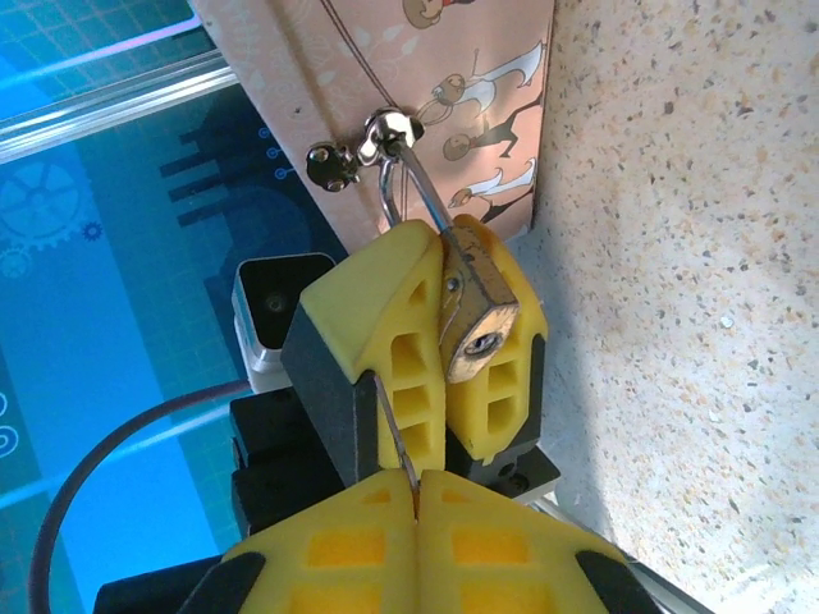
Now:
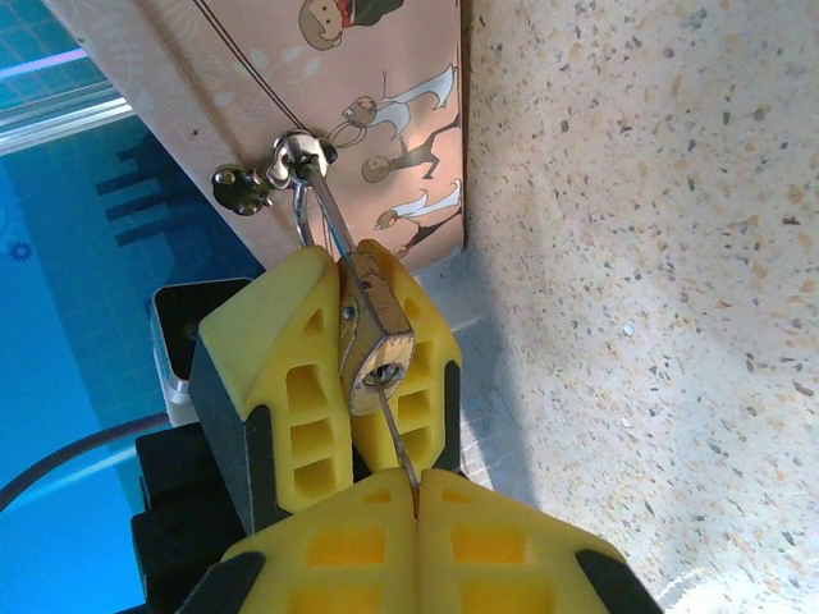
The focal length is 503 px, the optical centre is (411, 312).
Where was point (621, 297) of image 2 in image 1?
[720, 288]
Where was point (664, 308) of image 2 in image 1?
[774, 301]
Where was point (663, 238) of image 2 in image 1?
[780, 227]
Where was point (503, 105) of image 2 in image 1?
[596, 86]
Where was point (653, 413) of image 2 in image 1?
[748, 409]
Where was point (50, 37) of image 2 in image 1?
[120, 23]
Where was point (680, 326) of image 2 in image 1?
[791, 320]
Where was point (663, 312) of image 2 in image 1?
[772, 305]
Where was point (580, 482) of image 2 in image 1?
[652, 475]
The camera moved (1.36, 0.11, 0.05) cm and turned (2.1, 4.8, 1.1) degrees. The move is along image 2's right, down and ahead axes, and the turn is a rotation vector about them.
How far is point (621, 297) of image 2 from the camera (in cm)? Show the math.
Match in image 1: (720, 288)
Lens distortion: small
Corrected for the turn = (720, 288) rotated by (-2.1, -4.8, -1.1) degrees = (664, 302)
Disparity in x = 664 − 621 = 43 px
Pixels from centre = 664 − 411 = 253 px
Depth = (focal length × move right − pixels from centre × move ahead) ÷ disparity = (503 × 1.36 − 253 × 0.05) ÷ 43 = (684.08 − 12.65) ÷ 43 = 671.43 ÷ 43 = 15.6 cm
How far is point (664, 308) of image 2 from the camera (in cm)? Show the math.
Match in image 1: (774, 301)
Lens distortion: small
Corrected for the turn = (774, 301) rotated by (-2.1, -4.8, -1.1) degrees = (713, 313)
Disparity in x = 713 − 664 = 49 px
Pixels from centre = 713 − 411 = 302 px
Depth = (focal length × move right − pixels from centre × move ahead) ÷ disparity = (503 × 1.36 − 302 × 0.05) ÷ 49 = (684.08 − 15.1) ÷ 49 = 668.98 ÷ 49 = 13.7 cm
